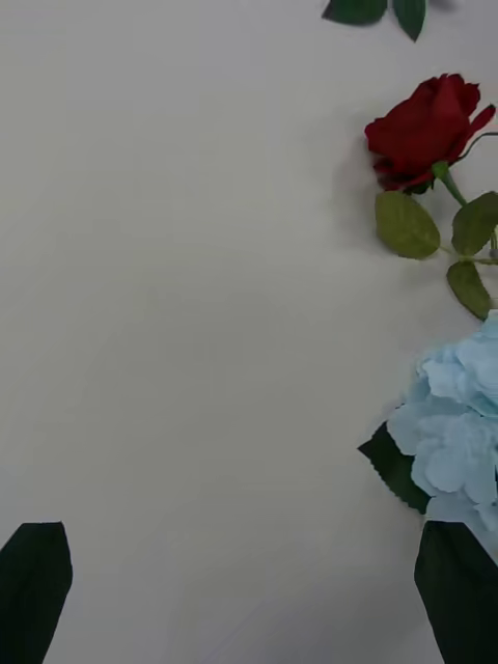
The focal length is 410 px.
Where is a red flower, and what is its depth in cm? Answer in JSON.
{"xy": [427, 131], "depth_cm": 29.1}
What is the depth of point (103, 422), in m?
0.249
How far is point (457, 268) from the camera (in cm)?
33.0
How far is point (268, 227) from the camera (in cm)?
30.8
